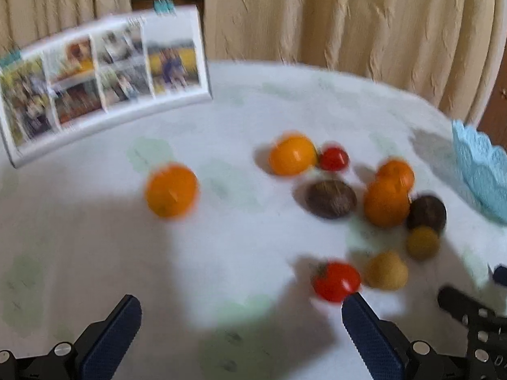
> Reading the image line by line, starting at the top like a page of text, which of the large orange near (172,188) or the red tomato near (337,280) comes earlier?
the large orange
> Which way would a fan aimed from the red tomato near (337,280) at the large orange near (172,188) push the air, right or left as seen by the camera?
left
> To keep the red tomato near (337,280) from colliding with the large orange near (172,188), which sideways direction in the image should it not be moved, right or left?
left
